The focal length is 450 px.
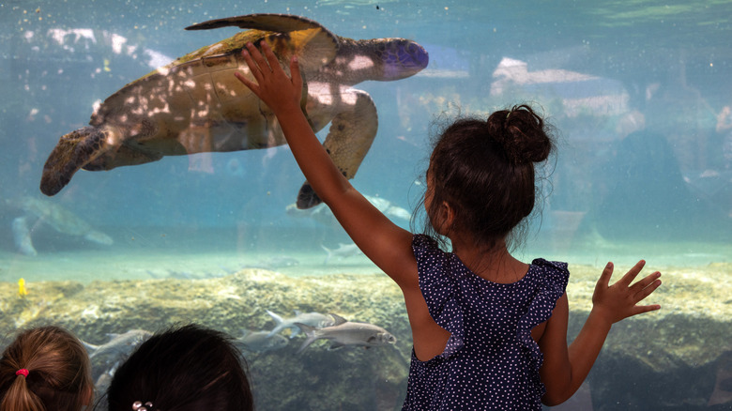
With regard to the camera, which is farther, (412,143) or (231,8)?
(231,8)

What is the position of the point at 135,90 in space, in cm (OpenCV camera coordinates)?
(-84, -42, 162)

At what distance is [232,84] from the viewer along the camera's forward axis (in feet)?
5.13

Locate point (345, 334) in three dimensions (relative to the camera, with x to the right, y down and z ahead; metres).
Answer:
(-0.14, 0.87, 3.01)

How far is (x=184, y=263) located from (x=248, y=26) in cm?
860

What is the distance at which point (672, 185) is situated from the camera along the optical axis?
19.7m

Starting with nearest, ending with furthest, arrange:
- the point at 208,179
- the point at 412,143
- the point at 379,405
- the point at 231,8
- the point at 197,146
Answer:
the point at 197,146
the point at 379,405
the point at 412,143
the point at 231,8
the point at 208,179

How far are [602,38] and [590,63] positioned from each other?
71 cm

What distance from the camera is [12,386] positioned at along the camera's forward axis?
32.8 inches

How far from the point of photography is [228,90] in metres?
1.57

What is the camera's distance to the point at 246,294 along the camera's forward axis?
195 inches

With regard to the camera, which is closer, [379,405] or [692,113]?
[379,405]

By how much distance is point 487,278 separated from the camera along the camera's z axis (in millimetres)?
1020

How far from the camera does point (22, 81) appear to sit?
26.8ft

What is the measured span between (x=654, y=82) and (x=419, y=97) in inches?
317

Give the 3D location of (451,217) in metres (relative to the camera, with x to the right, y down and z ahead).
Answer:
(0.19, 0.03, 1.01)

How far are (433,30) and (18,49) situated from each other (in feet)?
25.6

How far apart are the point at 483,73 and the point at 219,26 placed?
25.0 ft

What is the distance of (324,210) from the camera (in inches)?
336

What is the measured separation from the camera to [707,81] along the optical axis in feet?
42.3

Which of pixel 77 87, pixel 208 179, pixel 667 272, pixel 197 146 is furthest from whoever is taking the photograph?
pixel 208 179

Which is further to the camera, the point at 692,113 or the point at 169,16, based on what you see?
the point at 692,113

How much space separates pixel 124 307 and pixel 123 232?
6.59 metres
